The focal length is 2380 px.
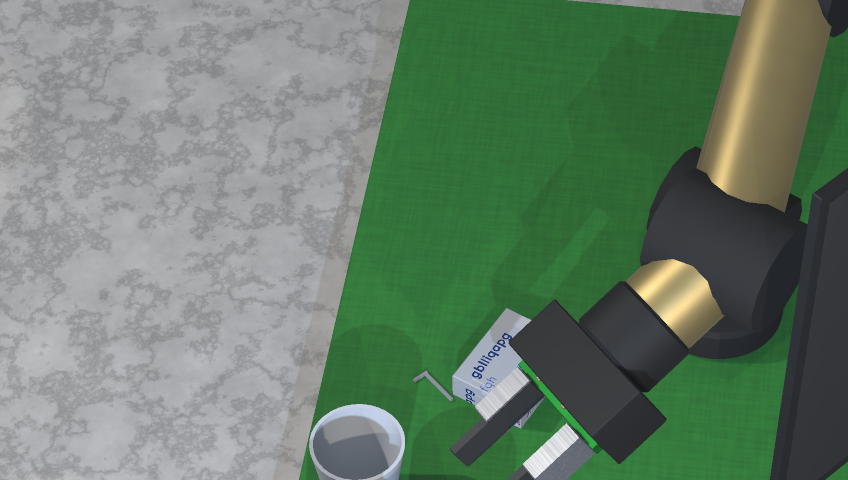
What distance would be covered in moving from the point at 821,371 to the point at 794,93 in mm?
223

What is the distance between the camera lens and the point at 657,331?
170.4 centimetres

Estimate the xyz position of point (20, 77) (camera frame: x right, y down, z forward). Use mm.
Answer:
(-550, -221, 3240)

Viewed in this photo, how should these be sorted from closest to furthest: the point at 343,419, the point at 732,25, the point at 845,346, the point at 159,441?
1. the point at 845,346
2. the point at 343,419
3. the point at 732,25
4. the point at 159,441

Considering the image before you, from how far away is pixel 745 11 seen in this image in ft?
5.874

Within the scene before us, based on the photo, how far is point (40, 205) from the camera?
3089mm

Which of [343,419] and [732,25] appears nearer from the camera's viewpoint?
[343,419]

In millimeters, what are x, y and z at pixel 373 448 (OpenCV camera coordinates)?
(-41, 167, 1909)

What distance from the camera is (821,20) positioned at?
177.6cm

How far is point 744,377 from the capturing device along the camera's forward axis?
1989 mm

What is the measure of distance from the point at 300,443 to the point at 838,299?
4.355 feet

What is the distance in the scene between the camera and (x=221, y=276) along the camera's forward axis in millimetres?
3004

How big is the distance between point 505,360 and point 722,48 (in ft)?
1.443

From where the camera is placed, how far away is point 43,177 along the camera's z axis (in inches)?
122.87

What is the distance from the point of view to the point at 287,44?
10.719 feet

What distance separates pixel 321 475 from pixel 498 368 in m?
0.199

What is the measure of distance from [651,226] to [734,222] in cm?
6.1

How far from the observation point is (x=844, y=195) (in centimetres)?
150.0

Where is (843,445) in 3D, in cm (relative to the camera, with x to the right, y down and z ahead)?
(31.2, 15.3, 176.6)

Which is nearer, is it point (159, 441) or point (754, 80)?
point (754, 80)

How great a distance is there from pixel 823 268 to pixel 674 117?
650mm

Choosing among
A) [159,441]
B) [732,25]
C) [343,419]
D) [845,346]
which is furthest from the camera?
[159,441]

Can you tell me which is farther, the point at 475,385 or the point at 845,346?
the point at 475,385
